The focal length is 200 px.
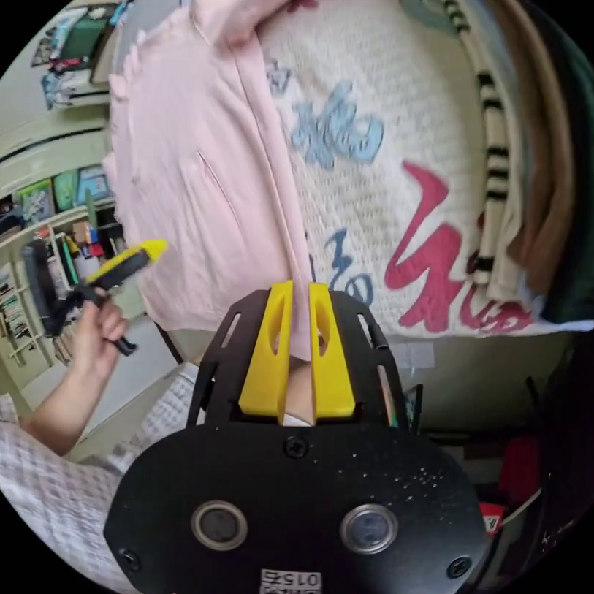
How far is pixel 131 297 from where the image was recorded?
1.827 meters

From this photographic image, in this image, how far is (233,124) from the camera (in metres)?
0.197

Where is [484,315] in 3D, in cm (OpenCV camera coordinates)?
(20.8, 2.3, 17.0)

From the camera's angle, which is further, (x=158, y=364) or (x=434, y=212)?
(x=158, y=364)

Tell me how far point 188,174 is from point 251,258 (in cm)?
17.8

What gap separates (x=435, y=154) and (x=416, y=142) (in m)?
0.020

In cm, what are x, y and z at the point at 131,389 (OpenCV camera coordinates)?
(-225.8, 127.2, 211.8)

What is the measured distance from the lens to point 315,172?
0.191 meters

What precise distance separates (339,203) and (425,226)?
89 mm

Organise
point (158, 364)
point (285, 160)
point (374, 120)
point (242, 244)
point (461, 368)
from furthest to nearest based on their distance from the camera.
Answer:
point (158, 364)
point (461, 368)
point (242, 244)
point (285, 160)
point (374, 120)

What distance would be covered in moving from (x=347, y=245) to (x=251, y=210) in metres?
0.131

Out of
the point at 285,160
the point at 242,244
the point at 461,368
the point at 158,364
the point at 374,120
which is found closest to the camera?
the point at 374,120

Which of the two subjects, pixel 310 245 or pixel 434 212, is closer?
pixel 434 212

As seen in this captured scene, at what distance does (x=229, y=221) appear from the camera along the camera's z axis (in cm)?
26.5

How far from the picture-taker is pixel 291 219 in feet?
0.721

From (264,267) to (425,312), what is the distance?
0.210 metres

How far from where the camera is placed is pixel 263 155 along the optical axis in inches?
7.80

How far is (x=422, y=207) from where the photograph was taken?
0.156 meters

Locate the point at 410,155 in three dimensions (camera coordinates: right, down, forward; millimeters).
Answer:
(102, -126, 139)

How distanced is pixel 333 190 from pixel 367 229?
5.4 centimetres

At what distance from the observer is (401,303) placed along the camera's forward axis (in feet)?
0.698

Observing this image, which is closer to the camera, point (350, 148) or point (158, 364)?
point (350, 148)

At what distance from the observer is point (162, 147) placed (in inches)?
10.62
